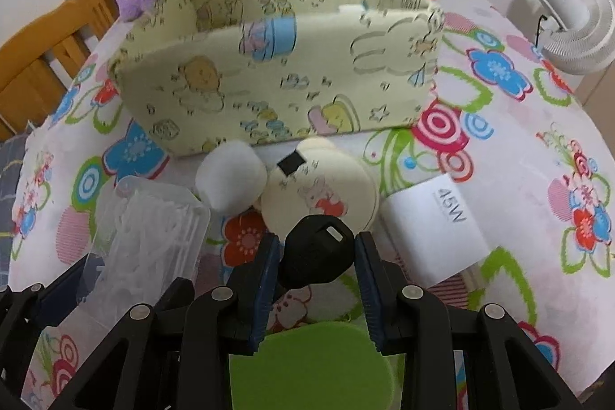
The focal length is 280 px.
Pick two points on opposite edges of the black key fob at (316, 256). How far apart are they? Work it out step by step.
True size ≈ 3.2 cm
Endpoints: (316, 214), (316, 283)
Size in the image = 283 − 214 = 69 px
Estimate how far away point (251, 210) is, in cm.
17.6
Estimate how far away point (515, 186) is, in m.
0.17
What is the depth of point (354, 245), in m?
0.12
